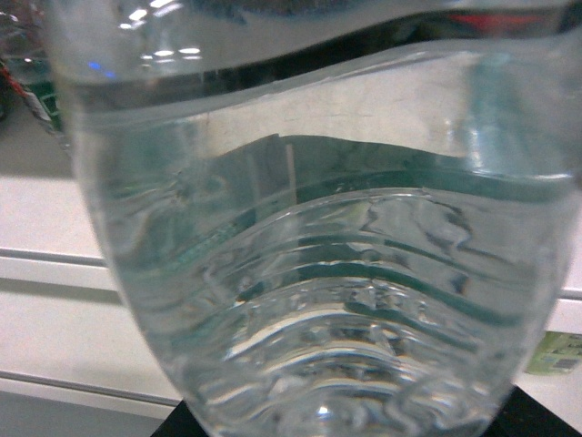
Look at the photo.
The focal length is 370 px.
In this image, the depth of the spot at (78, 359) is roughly 0.543 meters.
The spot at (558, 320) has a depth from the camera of 0.284 meters.
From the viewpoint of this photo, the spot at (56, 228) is 0.375 meters away.
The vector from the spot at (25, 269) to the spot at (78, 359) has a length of 0.249 meters.
